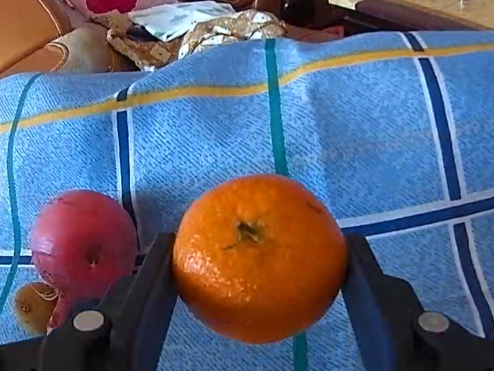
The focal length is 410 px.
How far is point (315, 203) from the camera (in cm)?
10.5
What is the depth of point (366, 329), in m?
0.082
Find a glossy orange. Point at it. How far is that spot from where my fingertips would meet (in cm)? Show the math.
Where the fingertips would meet: at (260, 249), depth ≈ 12.9 cm
Glossy orange: at (261, 257), depth ≈ 9.2 cm
Forward = object depth - fingertip depth = 9.2 - 12.9 = -3.7 cm
Right of the fingertips ≈ 0.0 cm
Down from the fingertips ≈ -0.9 cm
Total distance = √(forward² + right² + down²) = √((-3.7)² + 0.0² + (-0.9)²) = 3.8 cm
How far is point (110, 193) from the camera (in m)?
0.200
